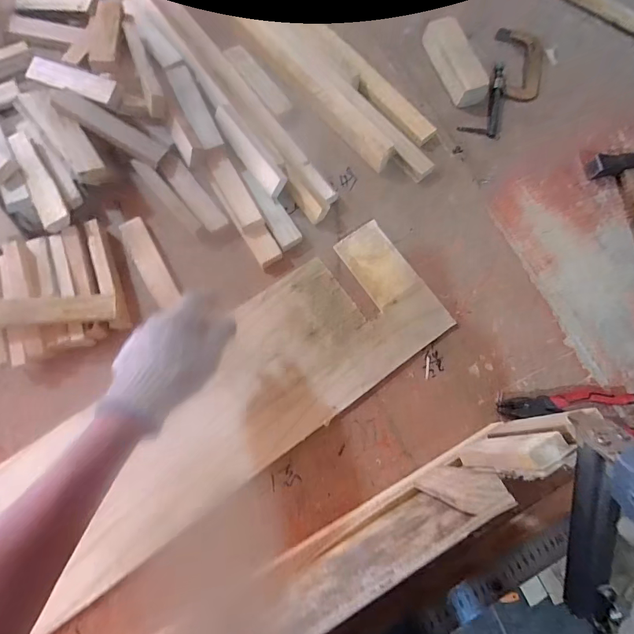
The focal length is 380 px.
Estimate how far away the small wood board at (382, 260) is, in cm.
57.2
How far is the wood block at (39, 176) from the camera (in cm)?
53.1
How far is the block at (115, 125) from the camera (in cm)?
55.5
